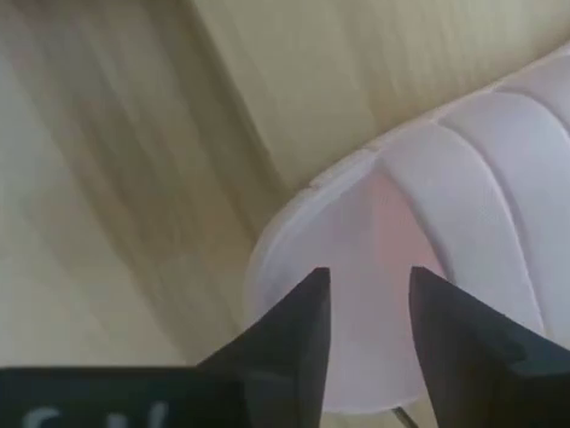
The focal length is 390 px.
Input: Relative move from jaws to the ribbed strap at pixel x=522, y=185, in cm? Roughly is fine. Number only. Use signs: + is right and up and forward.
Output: [+4, +3, +0]
